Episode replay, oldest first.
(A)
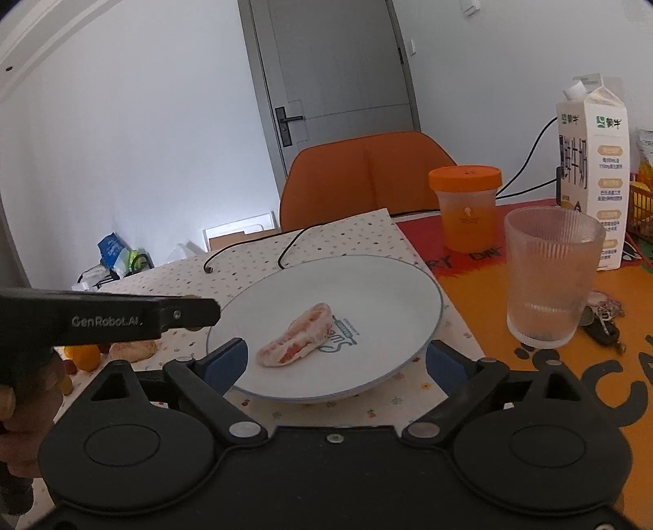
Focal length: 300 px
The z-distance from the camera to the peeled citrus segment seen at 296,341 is 25.4 cm.
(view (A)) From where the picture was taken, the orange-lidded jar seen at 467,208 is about 35.7 cm away.
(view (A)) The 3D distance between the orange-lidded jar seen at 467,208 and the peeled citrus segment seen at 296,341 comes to 26.5 cm.
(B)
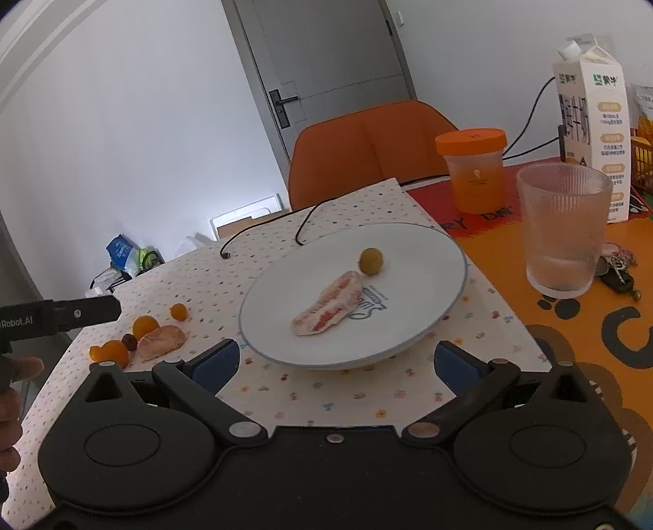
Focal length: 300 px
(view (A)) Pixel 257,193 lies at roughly 172.8 cm from the camera.
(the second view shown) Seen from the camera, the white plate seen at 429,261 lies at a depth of 28.3 cm.
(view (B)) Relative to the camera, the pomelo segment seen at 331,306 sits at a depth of 26.6 cm.
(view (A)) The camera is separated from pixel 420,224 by 52.3 cm.
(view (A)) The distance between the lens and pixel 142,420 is 5.1 cm.
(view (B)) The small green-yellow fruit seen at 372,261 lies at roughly 31.4 cm from the camera.
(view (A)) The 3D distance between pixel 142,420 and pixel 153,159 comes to 200.5 cm.
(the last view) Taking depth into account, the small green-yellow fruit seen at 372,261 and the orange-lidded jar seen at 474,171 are 18.9 cm apart.
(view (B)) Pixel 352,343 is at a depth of 24.5 cm.
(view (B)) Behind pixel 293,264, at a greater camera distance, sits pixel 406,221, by 8.1 cm.
